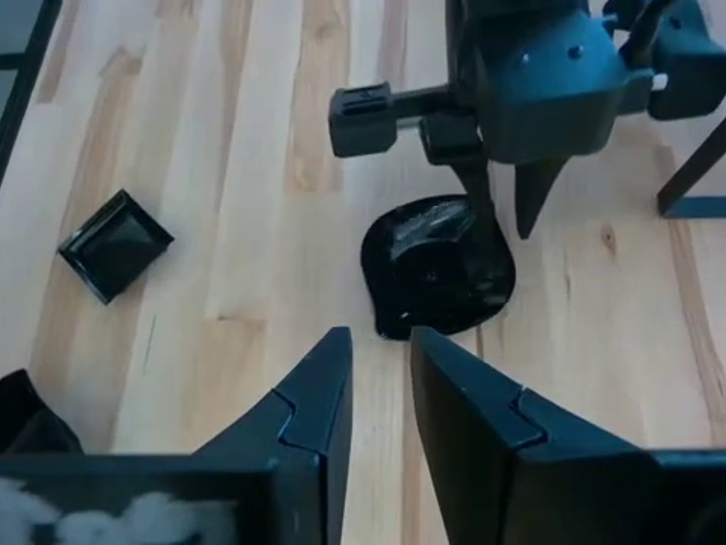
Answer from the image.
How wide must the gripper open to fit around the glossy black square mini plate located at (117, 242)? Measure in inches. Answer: Side to side, the width of the glossy black square mini plate located at (117, 242) is about 2.4 inches.
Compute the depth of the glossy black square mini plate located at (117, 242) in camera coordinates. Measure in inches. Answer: In camera coordinates, the glossy black square mini plate located at (117, 242) has a depth of 13.4 inches.
